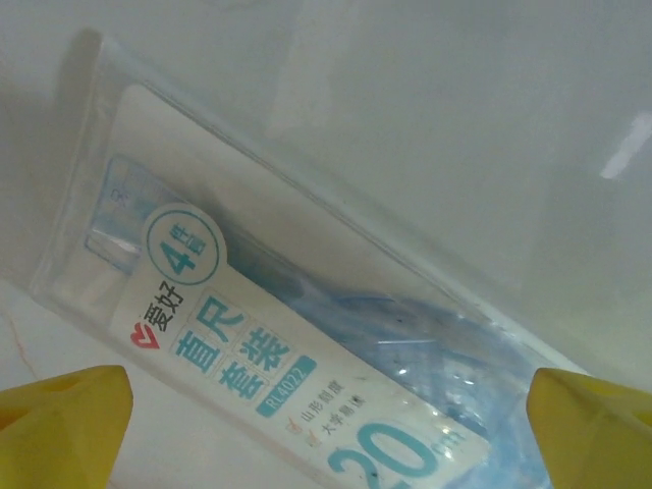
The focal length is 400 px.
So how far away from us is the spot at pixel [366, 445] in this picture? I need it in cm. Somewhere near 12.0cm.
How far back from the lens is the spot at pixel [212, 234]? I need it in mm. Maybe 107mm.
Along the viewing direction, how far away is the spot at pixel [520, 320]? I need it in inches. About 3.9in from the camera.
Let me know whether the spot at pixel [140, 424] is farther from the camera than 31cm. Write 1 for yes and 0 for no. 0
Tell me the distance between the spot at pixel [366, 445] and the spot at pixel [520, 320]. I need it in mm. Best guess: 59mm.
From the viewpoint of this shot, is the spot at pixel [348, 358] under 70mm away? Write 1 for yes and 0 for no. 0
